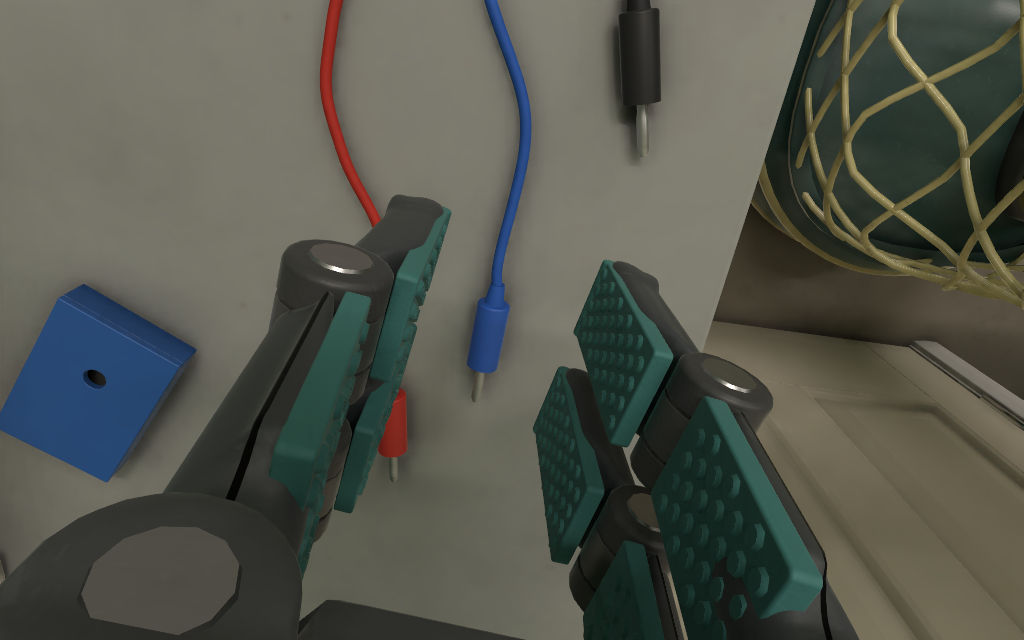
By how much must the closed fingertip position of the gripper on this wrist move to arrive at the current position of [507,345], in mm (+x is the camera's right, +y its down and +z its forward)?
(2, 1, 117)

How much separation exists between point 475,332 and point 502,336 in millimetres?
11

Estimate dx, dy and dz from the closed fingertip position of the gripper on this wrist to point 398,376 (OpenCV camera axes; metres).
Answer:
(-0.022, 0.004, 0.006)

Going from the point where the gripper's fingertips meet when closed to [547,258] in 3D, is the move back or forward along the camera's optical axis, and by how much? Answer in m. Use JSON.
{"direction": "forward", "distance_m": 0.101}

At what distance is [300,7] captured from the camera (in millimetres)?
193

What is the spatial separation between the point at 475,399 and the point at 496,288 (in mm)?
51

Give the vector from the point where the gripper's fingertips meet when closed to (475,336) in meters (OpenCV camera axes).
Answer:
(-0.011, -0.003, 0.103)

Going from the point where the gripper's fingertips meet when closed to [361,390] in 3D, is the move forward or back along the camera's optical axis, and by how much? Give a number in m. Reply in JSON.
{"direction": "back", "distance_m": 0.036}

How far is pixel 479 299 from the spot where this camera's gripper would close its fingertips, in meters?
0.10

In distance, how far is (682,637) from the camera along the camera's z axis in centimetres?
9.1

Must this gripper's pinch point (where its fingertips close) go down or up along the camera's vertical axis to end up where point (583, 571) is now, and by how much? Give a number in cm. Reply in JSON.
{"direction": "down", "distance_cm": 3.7}

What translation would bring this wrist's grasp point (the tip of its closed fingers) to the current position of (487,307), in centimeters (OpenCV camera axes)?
(-0.6, -1.4, 9.7)

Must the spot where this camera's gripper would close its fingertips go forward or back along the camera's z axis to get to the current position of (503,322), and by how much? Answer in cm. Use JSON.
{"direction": "forward", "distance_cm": 10.1}

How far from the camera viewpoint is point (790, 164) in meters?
0.82

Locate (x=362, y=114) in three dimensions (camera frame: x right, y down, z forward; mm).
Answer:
(-52, -72, 207)

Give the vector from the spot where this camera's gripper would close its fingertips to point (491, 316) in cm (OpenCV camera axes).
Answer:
(-0.4, -1.1, 9.7)

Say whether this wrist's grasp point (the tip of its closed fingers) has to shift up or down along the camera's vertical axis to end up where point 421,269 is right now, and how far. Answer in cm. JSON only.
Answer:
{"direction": "up", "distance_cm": 1.7}

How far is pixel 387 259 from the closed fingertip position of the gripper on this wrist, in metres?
0.04

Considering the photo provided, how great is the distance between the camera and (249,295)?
0.768 feet

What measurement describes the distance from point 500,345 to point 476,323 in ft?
0.04
